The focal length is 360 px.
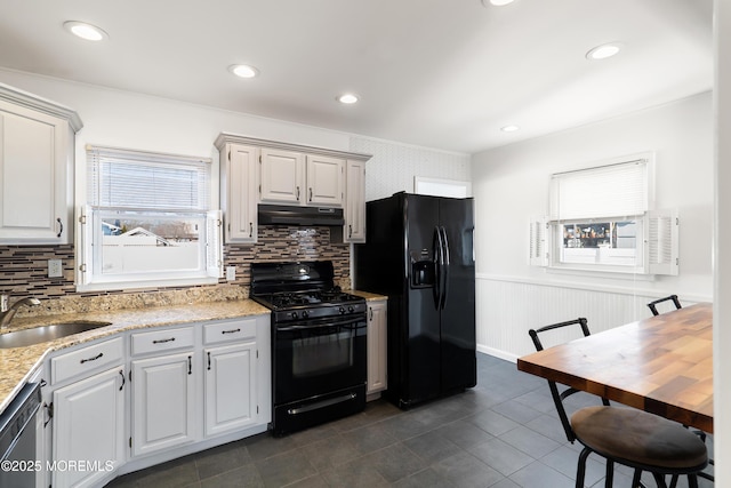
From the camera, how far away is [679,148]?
2.89m

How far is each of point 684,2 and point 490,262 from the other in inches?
119

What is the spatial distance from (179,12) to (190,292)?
6.34 feet

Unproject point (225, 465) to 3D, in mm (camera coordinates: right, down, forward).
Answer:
(-883, 1398, 2268)

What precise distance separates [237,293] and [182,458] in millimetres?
1209

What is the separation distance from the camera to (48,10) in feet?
5.72

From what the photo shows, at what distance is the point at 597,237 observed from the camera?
3.43 m

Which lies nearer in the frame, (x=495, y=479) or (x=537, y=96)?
(x=495, y=479)

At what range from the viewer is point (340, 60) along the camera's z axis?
2.23 metres

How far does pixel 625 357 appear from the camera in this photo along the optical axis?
1.43m

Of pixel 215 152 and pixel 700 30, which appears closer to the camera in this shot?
pixel 700 30

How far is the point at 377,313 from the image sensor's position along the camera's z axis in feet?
10.4

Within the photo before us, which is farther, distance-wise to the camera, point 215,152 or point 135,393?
point 215,152

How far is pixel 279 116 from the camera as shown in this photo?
3.19 meters

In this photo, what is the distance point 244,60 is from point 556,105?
8.07ft

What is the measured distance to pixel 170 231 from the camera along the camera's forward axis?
9.45 feet

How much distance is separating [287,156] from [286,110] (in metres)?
0.42

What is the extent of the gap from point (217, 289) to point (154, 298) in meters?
0.45

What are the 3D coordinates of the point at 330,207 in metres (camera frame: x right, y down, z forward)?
(-0.31, -0.33, 3.21)

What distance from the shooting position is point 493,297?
4336 millimetres

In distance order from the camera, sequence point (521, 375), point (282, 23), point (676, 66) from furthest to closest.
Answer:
point (521, 375), point (676, 66), point (282, 23)

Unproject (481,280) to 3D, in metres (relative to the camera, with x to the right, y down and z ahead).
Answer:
(1.45, 0.46, 4.50)

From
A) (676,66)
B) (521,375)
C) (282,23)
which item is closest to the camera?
(282,23)
